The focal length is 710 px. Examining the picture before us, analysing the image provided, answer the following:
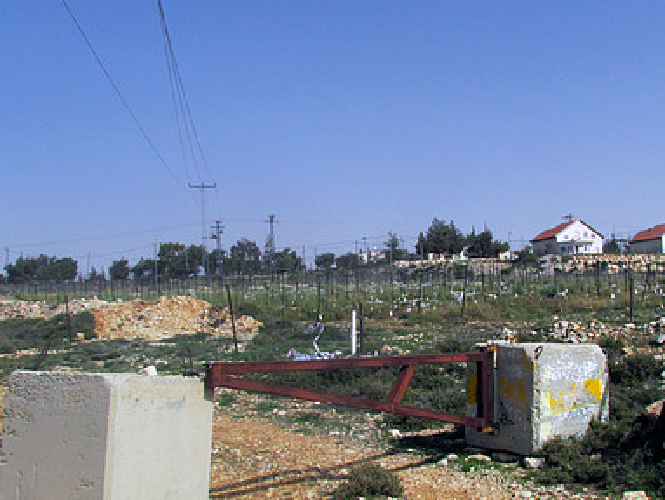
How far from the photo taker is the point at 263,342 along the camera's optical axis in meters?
23.0

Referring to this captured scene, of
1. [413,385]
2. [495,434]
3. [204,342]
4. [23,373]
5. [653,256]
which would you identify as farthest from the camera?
[653,256]

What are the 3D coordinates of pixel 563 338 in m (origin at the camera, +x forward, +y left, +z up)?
(18.66, -6.25, -2.40)

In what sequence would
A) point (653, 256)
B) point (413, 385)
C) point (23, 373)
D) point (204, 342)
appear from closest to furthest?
1. point (23, 373)
2. point (413, 385)
3. point (204, 342)
4. point (653, 256)

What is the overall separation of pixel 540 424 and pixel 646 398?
280 cm

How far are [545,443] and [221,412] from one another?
21.4ft

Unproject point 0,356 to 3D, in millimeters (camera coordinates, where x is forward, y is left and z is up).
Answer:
(23530, 10550, -3454)

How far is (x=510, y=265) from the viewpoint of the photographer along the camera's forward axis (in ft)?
180

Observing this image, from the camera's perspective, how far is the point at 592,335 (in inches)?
746

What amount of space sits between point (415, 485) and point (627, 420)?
3.21 meters

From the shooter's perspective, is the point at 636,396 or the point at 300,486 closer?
the point at 300,486

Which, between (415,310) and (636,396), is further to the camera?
(415,310)

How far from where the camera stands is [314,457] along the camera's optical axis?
31.0 ft

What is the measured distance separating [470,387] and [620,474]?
8.16ft

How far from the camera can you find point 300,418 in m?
12.0

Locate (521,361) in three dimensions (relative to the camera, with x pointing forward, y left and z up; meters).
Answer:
(8.81, -2.41, -1.42)

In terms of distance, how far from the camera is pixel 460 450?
934cm

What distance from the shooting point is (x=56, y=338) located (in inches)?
1091

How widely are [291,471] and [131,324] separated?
76.9 ft

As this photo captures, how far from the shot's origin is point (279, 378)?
16067mm

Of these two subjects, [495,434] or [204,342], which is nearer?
[495,434]

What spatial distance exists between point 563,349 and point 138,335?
23058 millimetres

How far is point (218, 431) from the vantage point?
1137 cm
